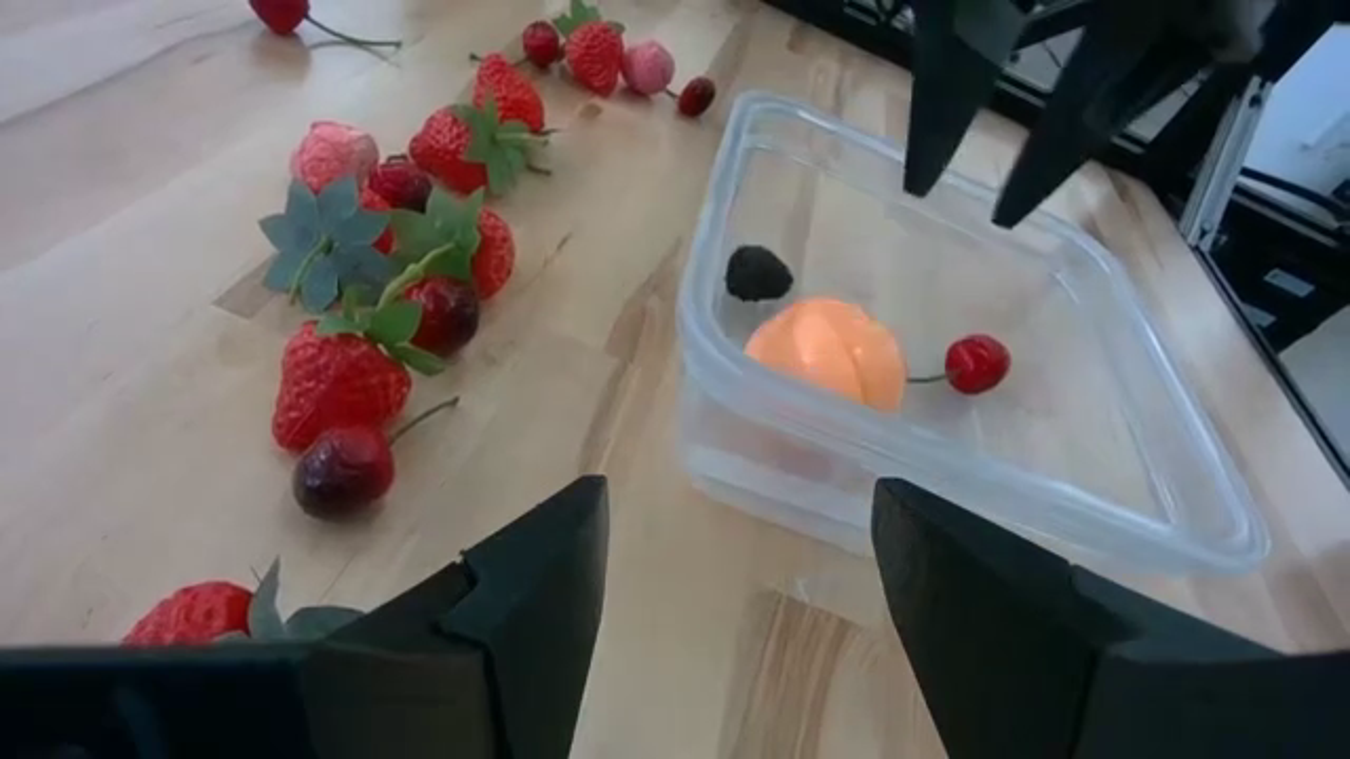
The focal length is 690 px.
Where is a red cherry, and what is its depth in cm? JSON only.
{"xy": [977, 355], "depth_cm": 28.7}
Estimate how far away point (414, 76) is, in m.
0.32
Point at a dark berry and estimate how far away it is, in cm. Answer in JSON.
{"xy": [756, 270], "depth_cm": 28.1}
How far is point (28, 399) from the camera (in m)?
0.16
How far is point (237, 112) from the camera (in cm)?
25.6
